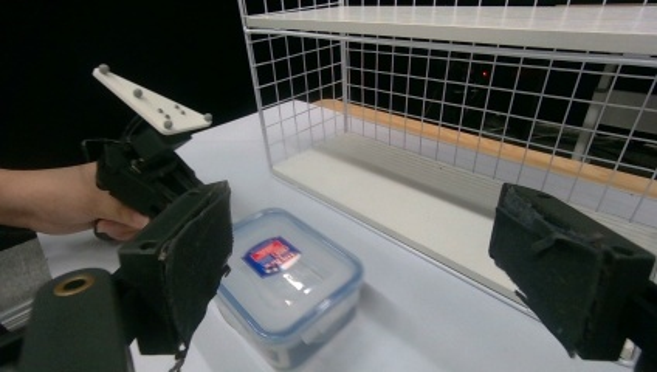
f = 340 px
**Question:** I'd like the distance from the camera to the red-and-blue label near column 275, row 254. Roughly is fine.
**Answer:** It's roughly 26 cm from the lens.

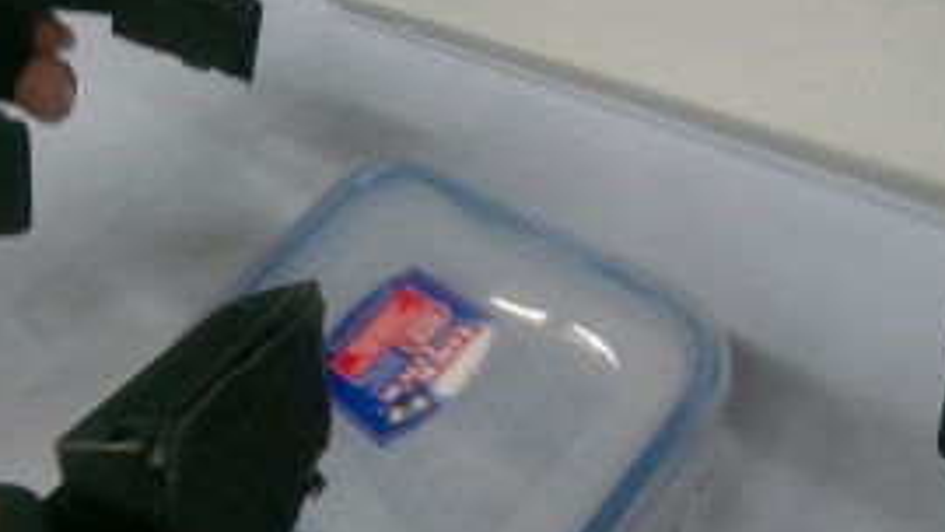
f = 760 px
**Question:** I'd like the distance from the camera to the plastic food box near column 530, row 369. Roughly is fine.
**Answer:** It's roughly 16 cm from the lens.

